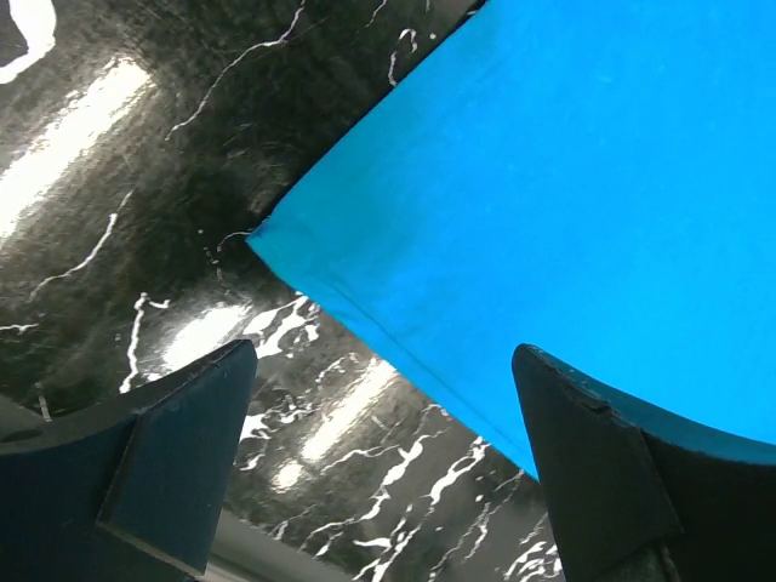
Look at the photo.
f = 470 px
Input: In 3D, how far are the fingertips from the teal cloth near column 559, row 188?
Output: 14.0 cm
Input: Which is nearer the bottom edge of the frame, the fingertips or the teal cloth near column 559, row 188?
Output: the fingertips
